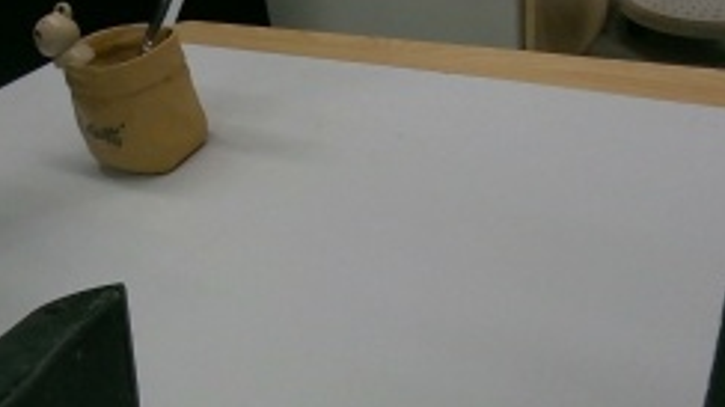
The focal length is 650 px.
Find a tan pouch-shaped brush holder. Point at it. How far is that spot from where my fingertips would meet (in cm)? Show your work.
Where the fingertips would meet: at (412, 307), depth: about 11.2 cm
Tan pouch-shaped brush holder: at (138, 105), depth: about 39.6 cm
Forward = object depth - fingertip depth = 39.6 - 11.2 = 28.4 cm
Right of the fingertips: about -14.6 cm
Down from the fingertips: about -10.7 cm
Total distance = sqrt(forward^2 + right^2 + down^2) = sqrt(28.4^2 + (-14.6)^2 + (-10.7)^2) = 33.7 cm
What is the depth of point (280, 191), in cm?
38.8
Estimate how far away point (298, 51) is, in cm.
60.6
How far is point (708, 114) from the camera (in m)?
0.38
